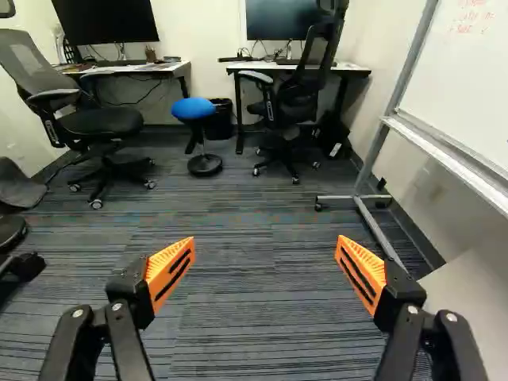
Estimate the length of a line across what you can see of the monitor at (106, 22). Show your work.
Actual size: about 81.1 cm
Endpoints: (60, 22), (154, 22)
Size in pixels = 154 - 60 = 94 px
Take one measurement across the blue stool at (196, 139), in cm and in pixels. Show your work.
Actual size: about 61.3 cm
Endpoints: (191, 97), (202, 176)
Size in pixels = sqrt((202 - 191)^2 + (176 - 97)^2) = 80 px
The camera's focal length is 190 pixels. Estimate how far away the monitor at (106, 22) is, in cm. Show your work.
Depth = focal length * actual size / size in pixels = 190 * 81.1 / 94 = 163.9 cm
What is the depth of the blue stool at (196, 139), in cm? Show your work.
Depth = focal length * actual size / size in pixels = 190 * 61.3 / 80 = 145.6 cm
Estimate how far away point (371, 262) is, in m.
0.139
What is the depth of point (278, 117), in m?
1.373
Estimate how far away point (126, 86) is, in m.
2.111
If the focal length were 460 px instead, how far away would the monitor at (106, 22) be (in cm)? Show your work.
Depth = focal length * actual size / size in pixels = 460 * 81.1 / 94 = 396.9 cm
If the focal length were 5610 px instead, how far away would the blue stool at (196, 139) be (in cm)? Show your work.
Depth = focal length * actual size / size in pixels = 5610 * 61.3 / 80 = 4298.7 cm
